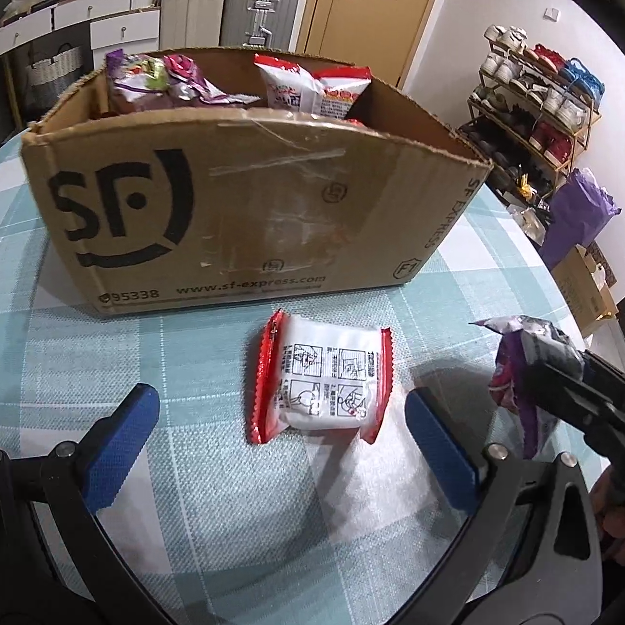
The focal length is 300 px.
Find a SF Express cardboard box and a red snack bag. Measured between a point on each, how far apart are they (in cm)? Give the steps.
SF Express cardboard box: pixel (181, 207), depth ≈ 9.9 cm
Red snack bag: pixel (323, 376), depth ≈ 12.8 cm
Offset in the image plane ≈ 8.7 cm
Depth offset = 12.8 - 9.9 = 2.9 cm
Total distance = sqrt(offset in the image plane^2 + depth offset^2) = sqrt(8.7^2 + 2.9^2) = 9.2 cm
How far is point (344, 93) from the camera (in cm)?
17.4
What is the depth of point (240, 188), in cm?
9.9
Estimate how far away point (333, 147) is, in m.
0.09
